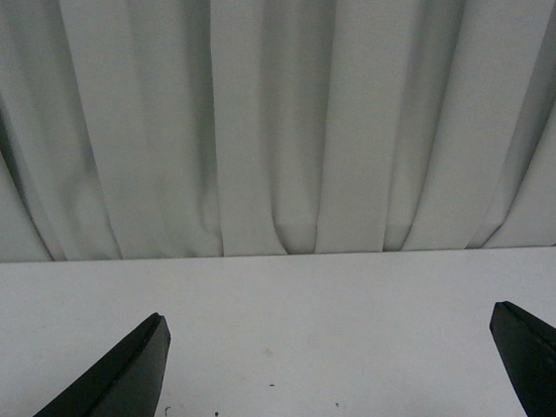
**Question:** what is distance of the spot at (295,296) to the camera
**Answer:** about 0.50 metres

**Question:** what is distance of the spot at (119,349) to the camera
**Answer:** about 0.09 metres

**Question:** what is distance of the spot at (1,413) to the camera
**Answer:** about 0.36 metres

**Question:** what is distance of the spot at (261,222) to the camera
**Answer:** about 0.53 metres

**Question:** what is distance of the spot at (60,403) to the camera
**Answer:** about 0.07 metres

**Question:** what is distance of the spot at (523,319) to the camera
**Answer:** about 0.08 metres

